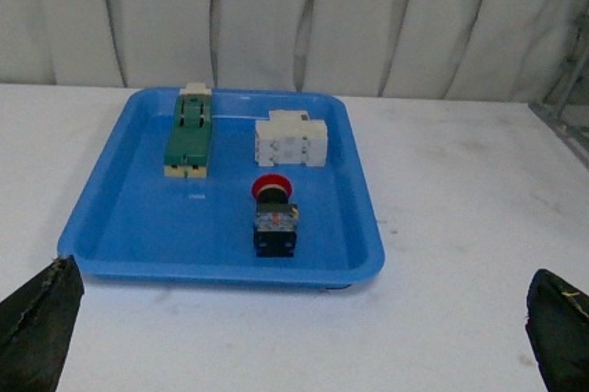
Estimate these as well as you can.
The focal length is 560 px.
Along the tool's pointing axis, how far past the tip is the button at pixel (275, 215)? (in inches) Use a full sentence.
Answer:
The approach-axis offset between the TCP and the button at pixel (275, 215) is 12.2 inches.
